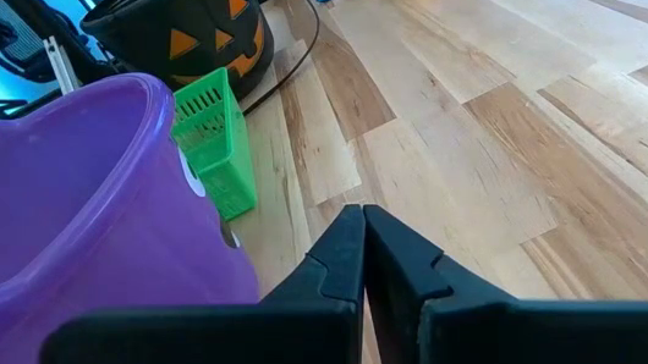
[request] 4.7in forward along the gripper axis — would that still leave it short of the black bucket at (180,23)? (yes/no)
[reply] Yes.
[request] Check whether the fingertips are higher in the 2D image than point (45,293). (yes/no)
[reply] Yes.
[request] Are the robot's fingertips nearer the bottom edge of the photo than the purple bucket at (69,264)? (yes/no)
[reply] No.
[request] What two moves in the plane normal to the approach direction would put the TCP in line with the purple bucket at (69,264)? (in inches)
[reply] 3.3 left / 0.5 down
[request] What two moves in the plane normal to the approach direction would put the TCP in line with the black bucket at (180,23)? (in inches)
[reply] 5.8 left / 1.6 up
